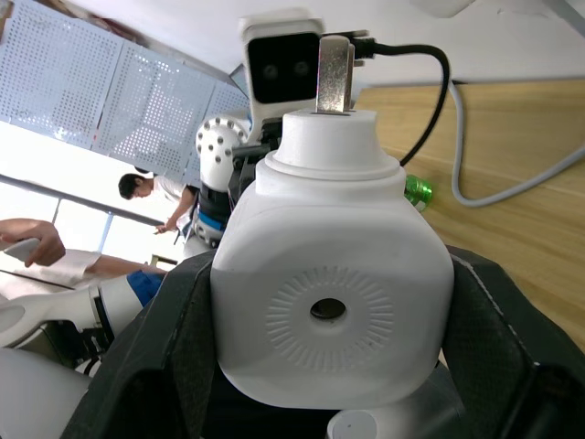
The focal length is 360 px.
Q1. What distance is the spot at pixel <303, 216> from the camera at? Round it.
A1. 7 centimeters

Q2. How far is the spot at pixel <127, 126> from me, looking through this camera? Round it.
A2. 131 centimeters

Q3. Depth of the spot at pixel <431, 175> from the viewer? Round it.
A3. 45 centimeters

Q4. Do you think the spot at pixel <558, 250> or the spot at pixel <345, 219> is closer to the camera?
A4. the spot at pixel <345, 219>

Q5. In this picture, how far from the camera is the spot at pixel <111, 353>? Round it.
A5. 6 centimeters

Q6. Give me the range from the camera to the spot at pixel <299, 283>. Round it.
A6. 8 centimeters

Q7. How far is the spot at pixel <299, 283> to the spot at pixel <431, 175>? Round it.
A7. 42 centimeters

